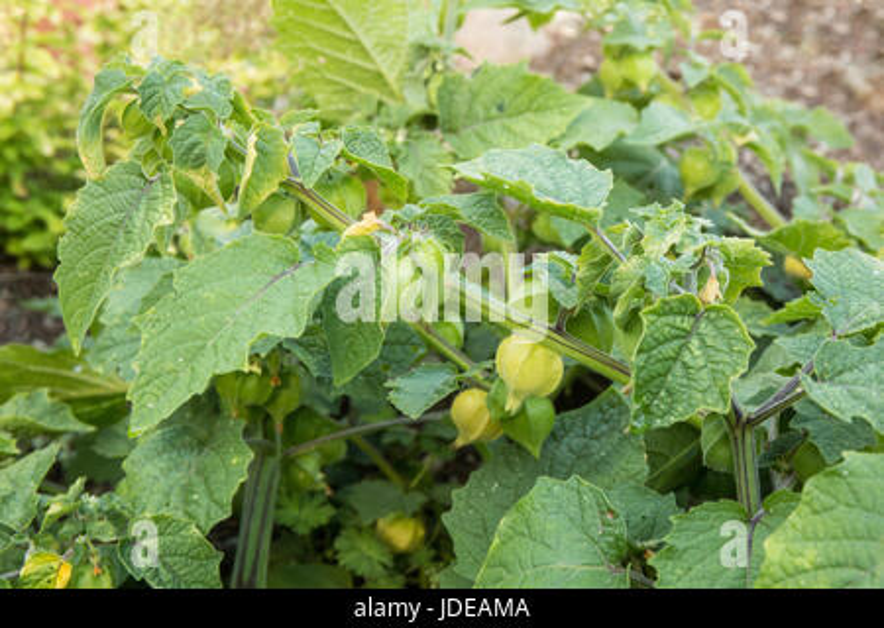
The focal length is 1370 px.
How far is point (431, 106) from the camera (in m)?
0.785
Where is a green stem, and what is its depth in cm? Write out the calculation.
Position in the image: (468, 295)
Edge pixels: (287, 185), (629, 377)
Apparent size = sqrt((629 - 287)^2 + (377 - 185)^2) = 392 px
Physical size: about 15.5 cm
Depth = focal length * physical size / apparent size = 1370 * 15.5 / 392 = 54.2 cm
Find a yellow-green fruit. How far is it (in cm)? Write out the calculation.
Position in the image: (527, 369)
Edge pixels: (511, 336), (539, 395)
Apparent size = sqrt((539 - 511)^2 + (395 - 336)^2) = 65 px
Physical size: about 2.7 cm
Depth = focal length * physical size / apparent size = 1370 * 2.7 / 65 = 56.9 cm
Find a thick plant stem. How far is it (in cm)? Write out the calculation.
Position in the image: (258, 521)
Edge pixels: (246, 587), (277, 434)
Apparent size = sqrt((277 - 246)^2 + (587 - 434)^2) = 156 px
Physical size: about 7.7 cm
Depth = focal length * physical size / apparent size = 1370 * 7.7 / 156 = 67.6 cm
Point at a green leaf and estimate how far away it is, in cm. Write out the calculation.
Position in the image: (222, 318)
Edge pixels: (130, 397), (323, 246)
Apparent size = sqrt((323 - 130)^2 + (397 - 246)^2) = 245 px
Physical size: about 9.1 cm
Depth = focal length * physical size / apparent size = 1370 * 9.1 / 245 = 50.9 cm
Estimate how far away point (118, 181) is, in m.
0.549
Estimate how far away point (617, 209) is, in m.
0.760
